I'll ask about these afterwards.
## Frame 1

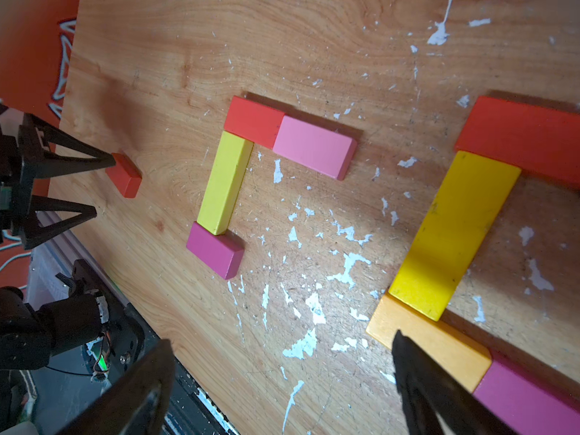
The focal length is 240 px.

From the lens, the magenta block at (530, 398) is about 0.128 meters away.
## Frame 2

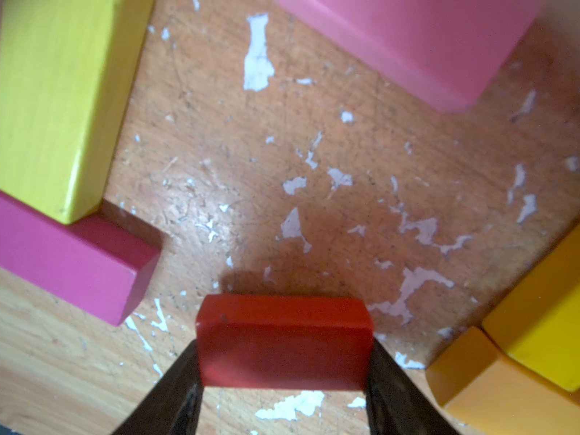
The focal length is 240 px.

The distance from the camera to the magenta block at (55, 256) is 0.084 meters.
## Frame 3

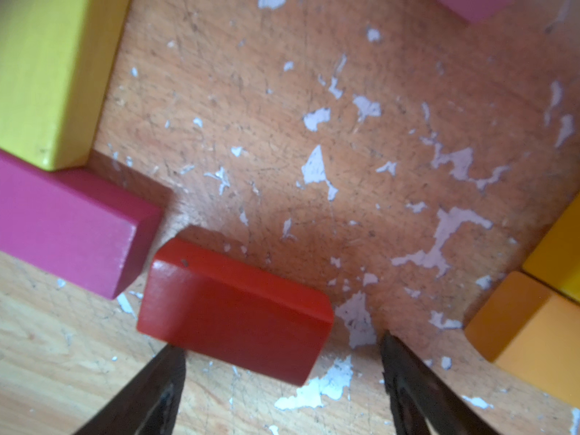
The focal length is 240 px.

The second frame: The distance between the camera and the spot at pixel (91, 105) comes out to 0.069 meters.
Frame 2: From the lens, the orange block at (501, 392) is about 0.089 meters away.
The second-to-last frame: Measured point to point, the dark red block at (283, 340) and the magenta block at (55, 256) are 0.085 meters apart.
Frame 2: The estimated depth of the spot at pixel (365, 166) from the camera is 0.084 meters.
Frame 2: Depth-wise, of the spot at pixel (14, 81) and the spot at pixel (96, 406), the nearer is the spot at pixel (14, 81).
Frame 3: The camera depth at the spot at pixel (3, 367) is 0.102 meters.
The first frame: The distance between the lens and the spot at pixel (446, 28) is 0.155 meters.
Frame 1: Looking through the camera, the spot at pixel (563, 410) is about 0.123 meters away.
